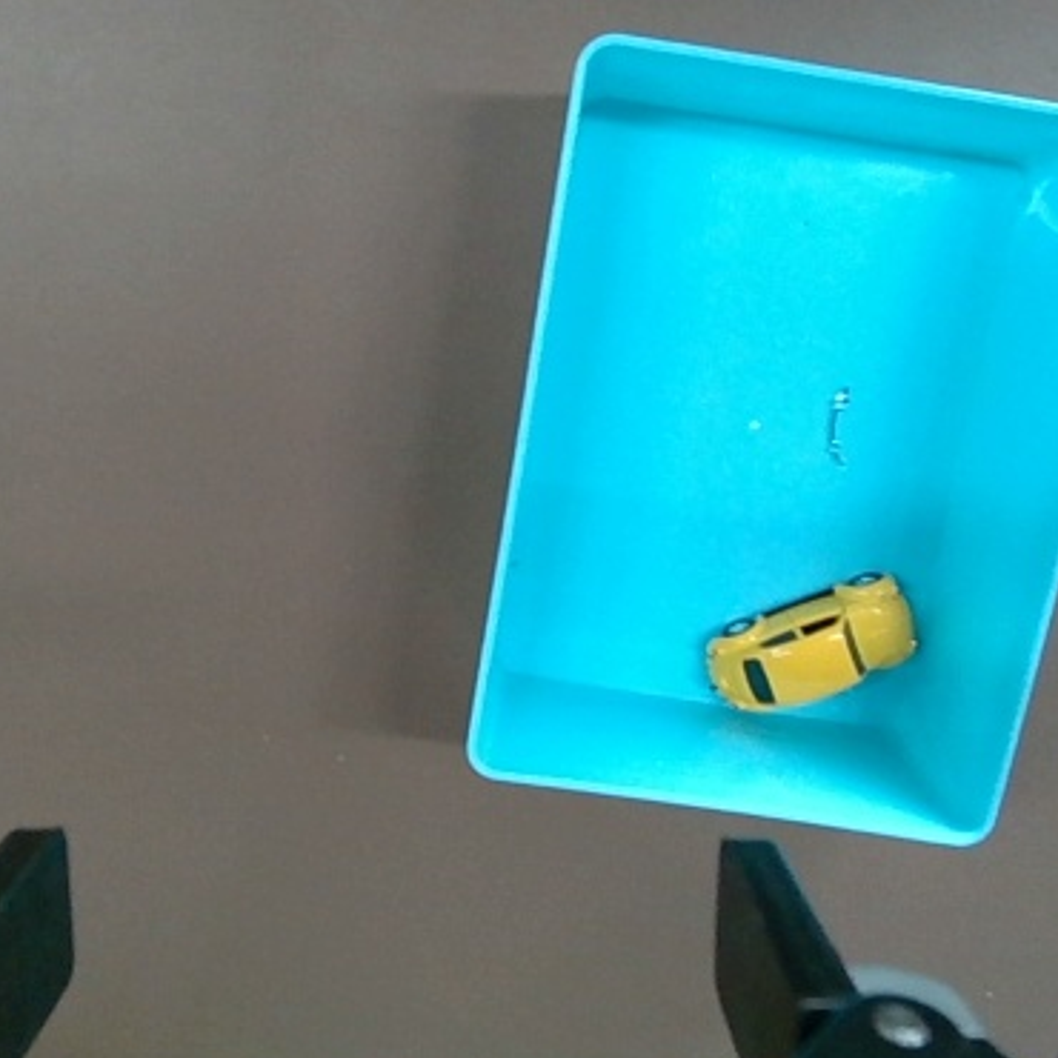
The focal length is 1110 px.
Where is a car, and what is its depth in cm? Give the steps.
Position in the image: (810, 647)
Opposite edges: (713, 688), (911, 612)
Apparent span = sqrt((911 - 713)^2 + (688 - 612)^2) = 212 px
Physical span: about 10.7 cm
Depth = focal length * physical span / apparent span = 1110 * 10.7 / 212 = 56.0 cm
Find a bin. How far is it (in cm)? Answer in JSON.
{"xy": [756, 310], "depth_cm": 55.6}
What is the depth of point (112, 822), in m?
0.615
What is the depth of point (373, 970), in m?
0.630
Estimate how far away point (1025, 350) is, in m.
0.524
